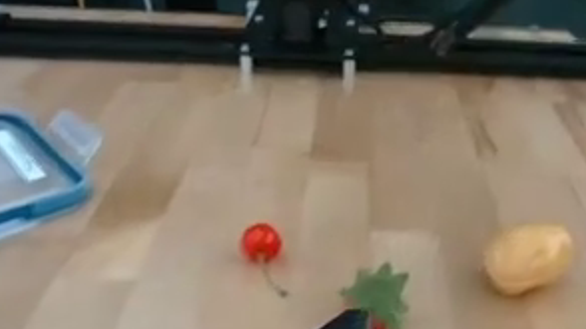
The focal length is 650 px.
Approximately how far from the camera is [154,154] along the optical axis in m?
0.547

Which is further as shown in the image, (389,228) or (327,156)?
(327,156)

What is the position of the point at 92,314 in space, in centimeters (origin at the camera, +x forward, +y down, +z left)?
(37.7, 8.4, 10.9)

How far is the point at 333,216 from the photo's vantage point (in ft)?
1.512

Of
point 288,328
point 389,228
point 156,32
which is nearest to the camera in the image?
point 288,328

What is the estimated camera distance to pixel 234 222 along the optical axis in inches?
17.99

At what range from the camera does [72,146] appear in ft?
1.755

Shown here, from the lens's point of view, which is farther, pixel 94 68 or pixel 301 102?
pixel 94 68

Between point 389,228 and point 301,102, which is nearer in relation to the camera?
point 389,228

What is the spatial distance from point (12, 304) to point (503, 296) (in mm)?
282

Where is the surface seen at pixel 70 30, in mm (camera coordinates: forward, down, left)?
(781, -143, 236)

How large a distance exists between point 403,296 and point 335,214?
4.01 inches

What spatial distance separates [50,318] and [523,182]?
34.4 cm

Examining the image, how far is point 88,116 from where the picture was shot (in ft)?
2.014

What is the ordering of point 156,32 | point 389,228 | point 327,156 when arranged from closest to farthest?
point 389,228, point 327,156, point 156,32

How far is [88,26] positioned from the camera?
2.604 ft

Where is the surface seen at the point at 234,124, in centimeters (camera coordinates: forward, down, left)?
(59.7, -3.4, 4.8)

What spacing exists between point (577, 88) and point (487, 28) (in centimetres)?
13.6

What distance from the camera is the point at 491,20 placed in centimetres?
75.4

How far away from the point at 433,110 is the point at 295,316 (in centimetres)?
32.0

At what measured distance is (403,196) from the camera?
1.579 feet

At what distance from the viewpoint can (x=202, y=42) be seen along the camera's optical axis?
0.747 metres

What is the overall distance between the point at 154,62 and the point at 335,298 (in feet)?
1.416
